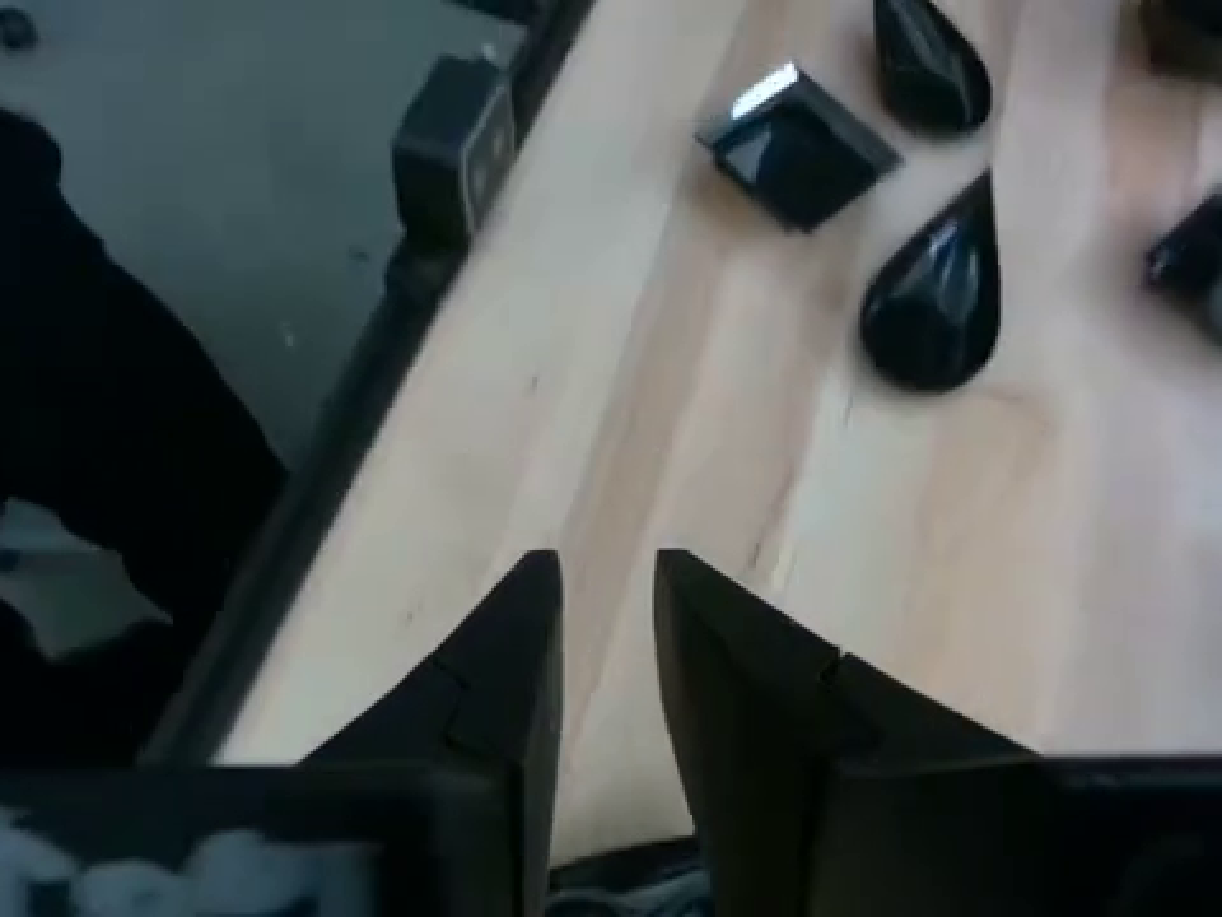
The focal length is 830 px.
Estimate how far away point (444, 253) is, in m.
0.30
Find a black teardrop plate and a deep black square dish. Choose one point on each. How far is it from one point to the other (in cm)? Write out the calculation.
Black teardrop plate: pixel (933, 309), depth ≈ 30.1 cm
Deep black square dish: pixel (795, 149), depth ≈ 33.0 cm
Difference in the image plane ≈ 8.0 cm
Depth difference = 33.0 − 30.1 = 2.9 cm
Distance = √(difference in the image plane² + depth difference²) = √(8.0² + 2.9²) = 8.5 cm
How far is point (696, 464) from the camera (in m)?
0.28
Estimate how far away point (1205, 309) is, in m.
0.32
